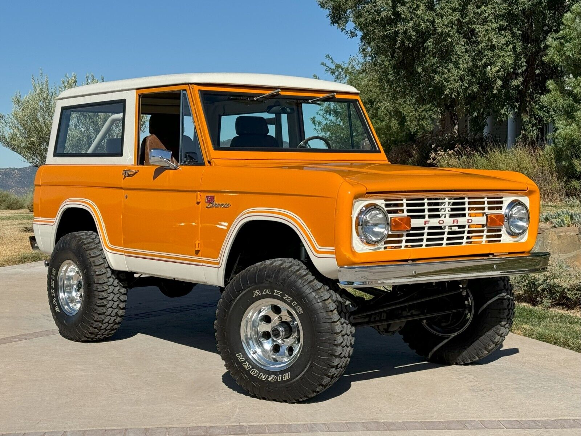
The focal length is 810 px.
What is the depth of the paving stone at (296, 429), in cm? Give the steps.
Edges: (286, 432), (309, 430)
True span: about 13.8 cm
Apparent span = sqrt((309 - 286)^2 + (432 - 430)^2) = 23 px
Distance = focal length * true span / apparent span = 810 * 13.8 / 23 = 486.0 cm
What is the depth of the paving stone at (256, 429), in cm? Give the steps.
Edges: (247, 430), (267, 429)
True span: about 11.9 cm
Apparent span = sqrt((267 - 247)^2 + (430 - 429)^2) = 20 px
Distance = focal length * true span / apparent span = 810 * 11.9 / 20 = 481.9 cm
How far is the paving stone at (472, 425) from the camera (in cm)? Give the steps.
Edges: (463, 424), (482, 424)
True span: about 11.5 cm
Apparent span = 482 - 463 = 19 px
Distance = focal length * true span / apparent span = 810 * 11.5 / 19 = 490.3 cm
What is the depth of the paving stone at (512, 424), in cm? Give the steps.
Edges: (500, 421), (525, 426)
True span: about 15.8 cm
Apparent span = sqrt((525 - 500)^2 + (426 - 421)^2) = 25 px
Distance = focal length * true span / apparent span = 810 * 15.8 / 25 = 511.9 cm
